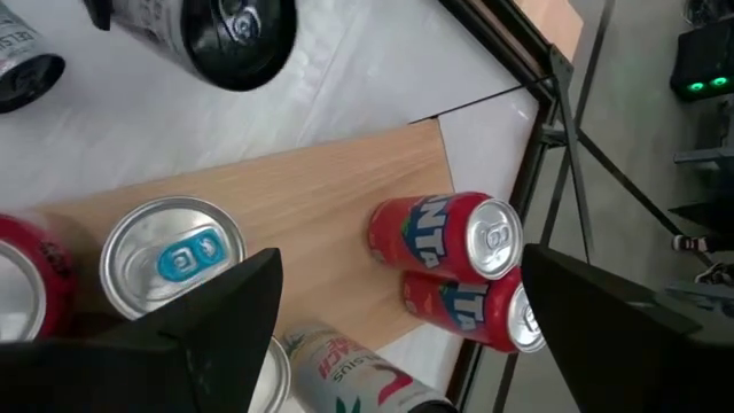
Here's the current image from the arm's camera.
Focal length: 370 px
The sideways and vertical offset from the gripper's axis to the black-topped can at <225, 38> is 7 centimeters to the left and 7 centimeters up.
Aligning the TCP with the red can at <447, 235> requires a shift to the right.
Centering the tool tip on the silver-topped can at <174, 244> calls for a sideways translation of 9 centimeters to the left.
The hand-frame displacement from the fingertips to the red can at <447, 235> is 4 centimeters to the right, 5 centimeters down and 13 centimeters forward.
